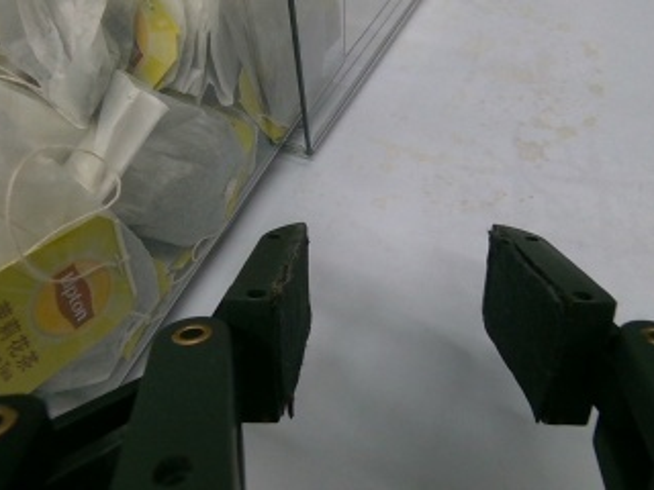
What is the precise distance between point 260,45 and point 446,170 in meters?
0.072

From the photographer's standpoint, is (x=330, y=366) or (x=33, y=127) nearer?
(x=33, y=127)

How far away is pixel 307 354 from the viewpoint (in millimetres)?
119

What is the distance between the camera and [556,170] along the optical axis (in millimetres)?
149

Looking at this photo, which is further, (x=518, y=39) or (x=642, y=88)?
(x=518, y=39)

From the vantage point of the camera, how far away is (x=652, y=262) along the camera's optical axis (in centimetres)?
12.6

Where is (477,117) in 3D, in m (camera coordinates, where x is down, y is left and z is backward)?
(-0.049, -0.058, -0.167)

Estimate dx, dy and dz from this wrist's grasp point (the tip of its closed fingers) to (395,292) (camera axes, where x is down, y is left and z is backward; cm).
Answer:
(0.7, -0.2, -1.5)

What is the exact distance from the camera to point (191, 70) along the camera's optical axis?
4.37 inches

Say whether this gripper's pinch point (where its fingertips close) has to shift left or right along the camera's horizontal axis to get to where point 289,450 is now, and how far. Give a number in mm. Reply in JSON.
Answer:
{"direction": "left", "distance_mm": 26}

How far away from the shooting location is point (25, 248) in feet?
0.259

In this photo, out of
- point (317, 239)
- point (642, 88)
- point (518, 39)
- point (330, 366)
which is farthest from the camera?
point (518, 39)

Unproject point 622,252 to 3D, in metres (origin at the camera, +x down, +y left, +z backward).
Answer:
(0.002, -0.091, -0.129)

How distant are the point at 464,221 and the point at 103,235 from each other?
10.1 centimetres

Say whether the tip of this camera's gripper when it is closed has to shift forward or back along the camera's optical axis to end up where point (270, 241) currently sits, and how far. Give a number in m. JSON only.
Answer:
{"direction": "back", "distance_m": 0.021}

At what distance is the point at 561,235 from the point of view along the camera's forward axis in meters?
0.134

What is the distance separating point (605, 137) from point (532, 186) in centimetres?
4.1

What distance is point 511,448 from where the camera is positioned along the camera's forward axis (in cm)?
10.1

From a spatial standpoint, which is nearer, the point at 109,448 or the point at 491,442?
the point at 109,448

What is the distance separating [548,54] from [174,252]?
176 mm

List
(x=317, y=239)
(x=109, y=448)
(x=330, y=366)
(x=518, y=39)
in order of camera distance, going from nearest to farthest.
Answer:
(x=109, y=448) → (x=330, y=366) → (x=317, y=239) → (x=518, y=39)

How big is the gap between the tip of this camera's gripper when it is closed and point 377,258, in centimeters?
2.3

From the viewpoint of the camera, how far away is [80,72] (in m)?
0.090

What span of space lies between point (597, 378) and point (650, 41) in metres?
0.199

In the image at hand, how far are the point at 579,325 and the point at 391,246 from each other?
7.4cm

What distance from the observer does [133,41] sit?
0.342 feet

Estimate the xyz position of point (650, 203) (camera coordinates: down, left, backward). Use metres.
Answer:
(-0.014, -0.107, -0.138)
